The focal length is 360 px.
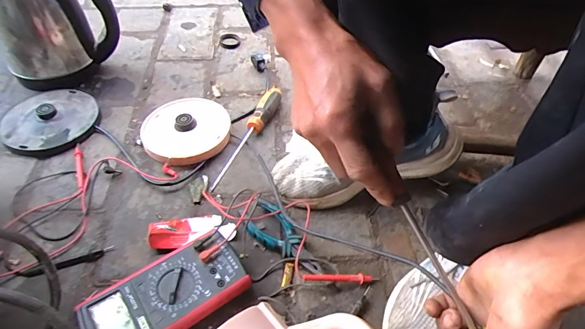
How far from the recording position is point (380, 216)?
0.535 meters

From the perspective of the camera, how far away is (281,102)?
679 millimetres

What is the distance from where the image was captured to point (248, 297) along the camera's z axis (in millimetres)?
449

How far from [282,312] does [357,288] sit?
9.9 cm

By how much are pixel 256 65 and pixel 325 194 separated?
36.9 centimetres

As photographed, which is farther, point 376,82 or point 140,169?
point 140,169

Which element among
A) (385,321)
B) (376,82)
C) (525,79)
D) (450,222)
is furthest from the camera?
(525,79)

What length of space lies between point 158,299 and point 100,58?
55.3 centimetres

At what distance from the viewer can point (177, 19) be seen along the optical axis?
87.5 cm

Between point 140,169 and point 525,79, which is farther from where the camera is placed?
point 525,79

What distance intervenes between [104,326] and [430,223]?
1.171 feet

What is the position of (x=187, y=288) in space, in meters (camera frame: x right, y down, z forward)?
(-0.122, 0.144, 0.421)

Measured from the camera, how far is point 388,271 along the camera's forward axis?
0.479 meters

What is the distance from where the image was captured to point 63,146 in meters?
0.612

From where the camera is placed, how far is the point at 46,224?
1.699 ft

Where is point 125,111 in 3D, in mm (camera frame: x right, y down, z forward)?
(-307, -97, 667)

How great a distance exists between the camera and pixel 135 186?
55.5cm

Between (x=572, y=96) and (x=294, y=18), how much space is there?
205 millimetres

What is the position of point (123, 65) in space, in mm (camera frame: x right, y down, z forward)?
(-351, -207, 757)

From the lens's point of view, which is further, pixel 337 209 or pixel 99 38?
pixel 99 38

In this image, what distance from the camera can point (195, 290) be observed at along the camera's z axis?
0.421 metres

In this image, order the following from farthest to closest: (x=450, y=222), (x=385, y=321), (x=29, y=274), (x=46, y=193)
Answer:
(x=46, y=193), (x=29, y=274), (x=385, y=321), (x=450, y=222)

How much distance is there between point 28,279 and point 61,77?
1.471 ft
